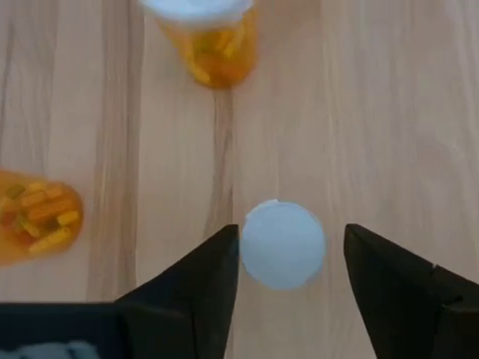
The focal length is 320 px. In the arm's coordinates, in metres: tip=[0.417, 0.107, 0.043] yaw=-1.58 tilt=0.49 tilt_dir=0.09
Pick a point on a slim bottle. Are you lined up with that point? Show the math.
Slim bottle: at (11, 213)
Going straight down, the gripper lands at: (291, 235)
Offset right in the image ≈ -0.100 m
Offset up in the image ≈ 0.007 m
Image right, in the arm's axes = (cos(yaw), sin(yaw)) = (cos(-1.58), sin(-1.58)) = (-0.009, -1.000)
Image up, in the arm's axes = (-sin(yaw), cos(yaw)) = (1.000, -0.009)
Move = offset right · image right + offset up · image up = -0.100 · (-0.009, -1.000) + 0.007 · (1.000, -0.009) = (0.008, 0.100) m
New position = tip + move = (0.417, 0.107) + (0.008, 0.100) = (0.425, 0.207) m
Length of the move = √(0.008² + 0.100²) = 0.100 m
Lined up (within 0.02 m)? 0.100 ≥ 0.02, so no
